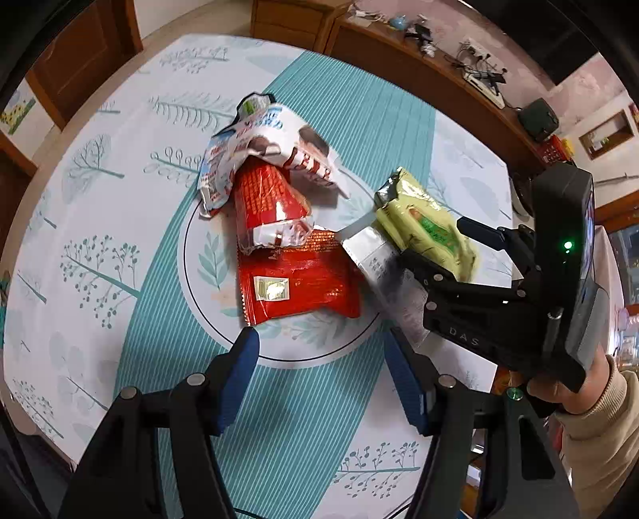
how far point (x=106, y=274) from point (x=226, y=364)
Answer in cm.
Roughly 18.7 cm in a straight line.
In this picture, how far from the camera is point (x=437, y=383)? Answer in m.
Looks like 0.072 m.
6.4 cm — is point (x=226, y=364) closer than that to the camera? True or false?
false
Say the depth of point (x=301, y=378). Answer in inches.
About 7.7 in from the camera.
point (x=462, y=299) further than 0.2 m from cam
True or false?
false
